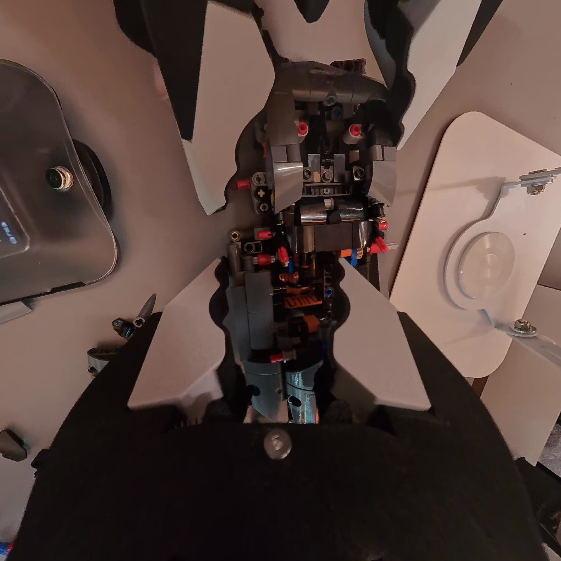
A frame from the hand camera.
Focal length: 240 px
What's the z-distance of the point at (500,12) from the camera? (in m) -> Somewhere near 0.177 m.
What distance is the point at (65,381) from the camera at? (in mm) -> I'd estimate 161 mm.
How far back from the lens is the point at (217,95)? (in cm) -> That's 7.8 cm.
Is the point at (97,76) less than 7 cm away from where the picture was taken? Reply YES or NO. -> NO
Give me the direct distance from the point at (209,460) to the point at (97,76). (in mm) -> approx 193 mm
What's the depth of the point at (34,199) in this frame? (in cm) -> Around 12.2 cm.
